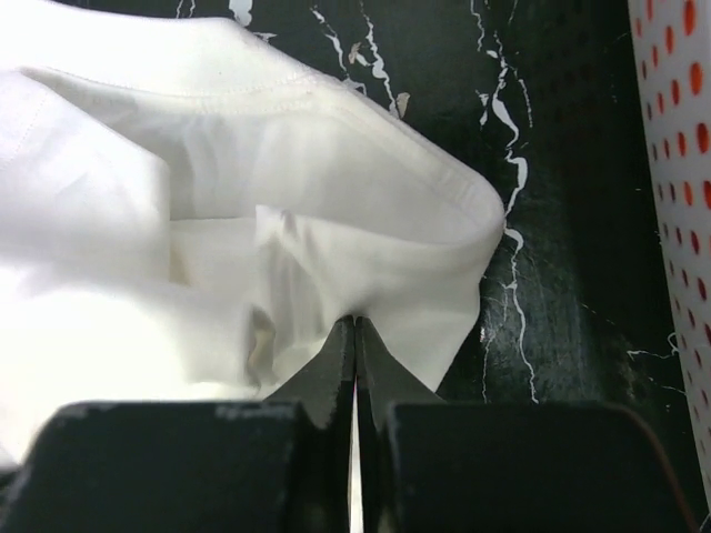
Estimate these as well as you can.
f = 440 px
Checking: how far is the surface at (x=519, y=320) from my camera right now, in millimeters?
I'd say 151 mm.
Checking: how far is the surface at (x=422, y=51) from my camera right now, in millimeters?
I'd say 142 mm.
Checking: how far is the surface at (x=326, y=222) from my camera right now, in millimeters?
I'd say 144 mm.
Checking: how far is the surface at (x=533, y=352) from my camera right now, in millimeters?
I'd say 152 mm.
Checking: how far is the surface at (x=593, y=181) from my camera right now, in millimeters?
I'd say 140 mm.
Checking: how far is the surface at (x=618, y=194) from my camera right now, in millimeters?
I'd say 139 mm.
